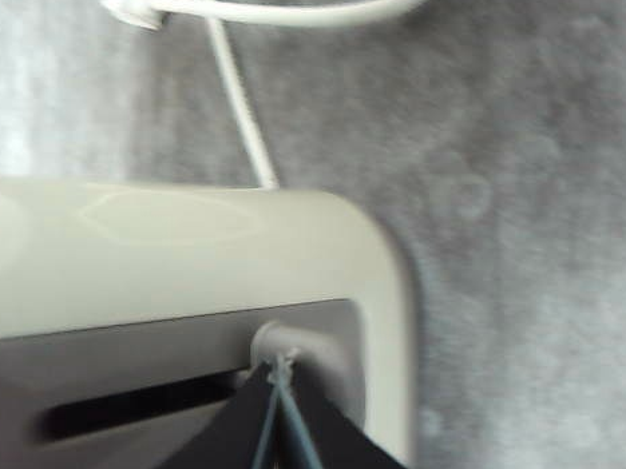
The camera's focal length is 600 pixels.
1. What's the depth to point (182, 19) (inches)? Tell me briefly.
Estimated at 13 inches.
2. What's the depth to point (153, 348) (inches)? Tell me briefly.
Estimated at 5 inches.
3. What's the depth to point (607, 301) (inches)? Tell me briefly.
Estimated at 7 inches.
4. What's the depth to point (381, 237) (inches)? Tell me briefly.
Estimated at 8 inches.
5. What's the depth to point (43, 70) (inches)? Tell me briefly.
Estimated at 20 inches.
